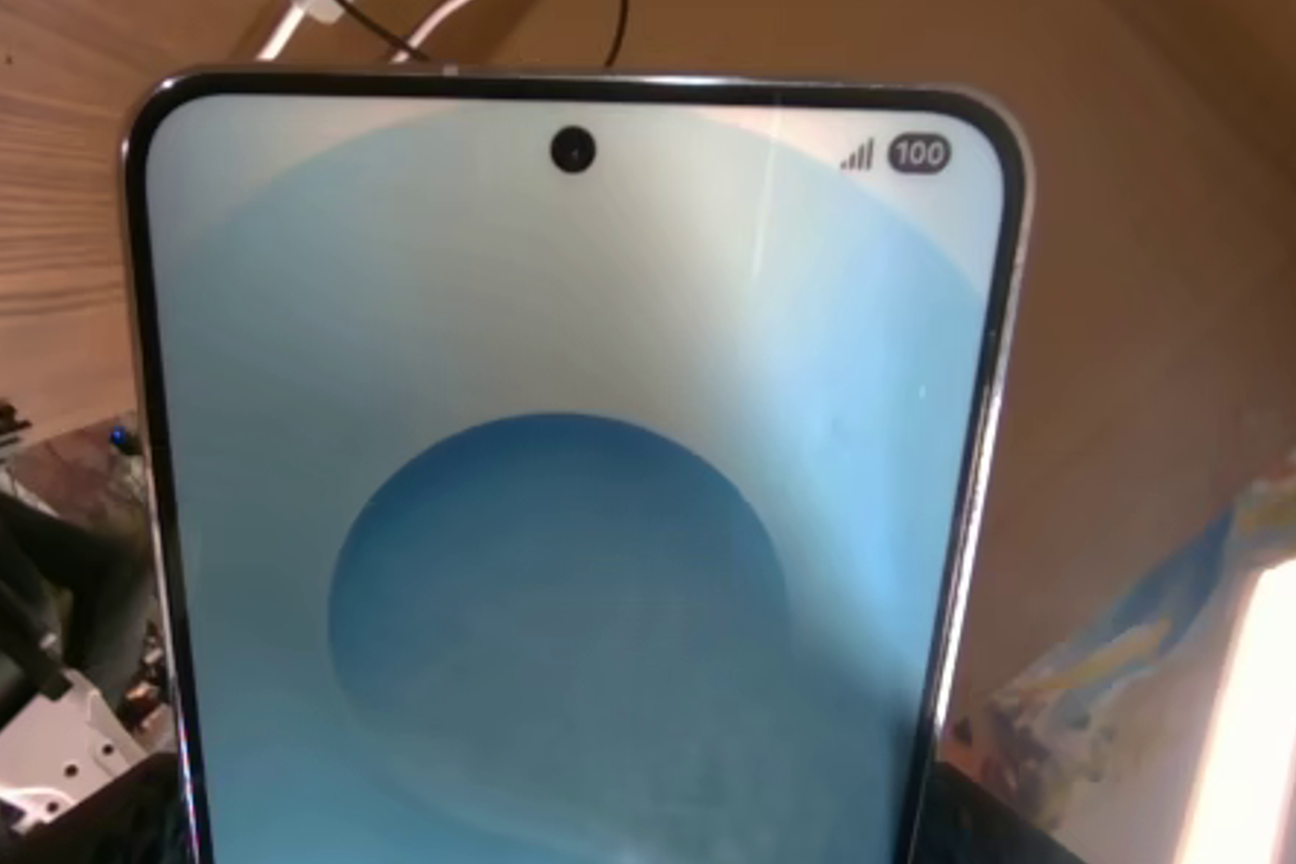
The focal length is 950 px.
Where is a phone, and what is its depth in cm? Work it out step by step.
Pixel: (573, 322)
Edge pixels: (159, 531), (973, 531)
Size in pixels = 973 - 159 = 814 px
Real size ≈ 6.8 cm
Depth = focal length · real size / size in pixels = 950 · 6.8 / 814 = 7.9 cm
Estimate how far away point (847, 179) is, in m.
0.07
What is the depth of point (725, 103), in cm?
6.8
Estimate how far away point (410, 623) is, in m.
0.08
